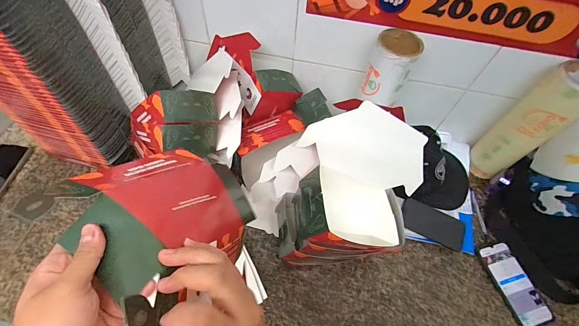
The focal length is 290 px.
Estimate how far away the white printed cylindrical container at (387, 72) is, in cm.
58.3
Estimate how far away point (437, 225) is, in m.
0.66
